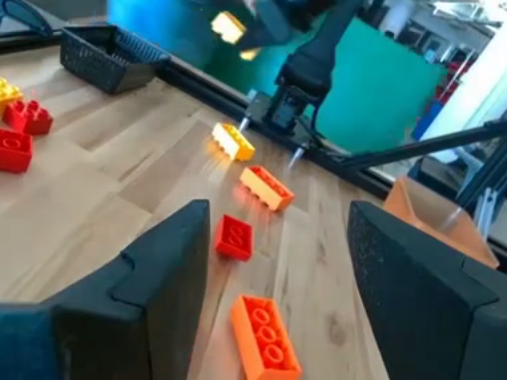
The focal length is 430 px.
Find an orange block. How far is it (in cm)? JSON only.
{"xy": [269, 362], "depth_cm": 29.2}
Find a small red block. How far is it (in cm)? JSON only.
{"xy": [234, 234], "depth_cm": 41.1}
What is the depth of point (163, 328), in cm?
6.2
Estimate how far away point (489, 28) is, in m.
4.344
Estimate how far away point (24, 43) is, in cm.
59.1
